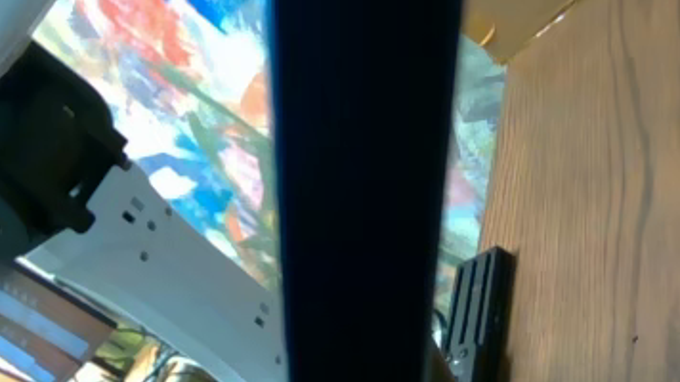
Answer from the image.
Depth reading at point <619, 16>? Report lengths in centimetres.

65.4

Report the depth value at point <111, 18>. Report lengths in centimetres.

104.6

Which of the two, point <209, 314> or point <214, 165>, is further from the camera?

point <214, 165>

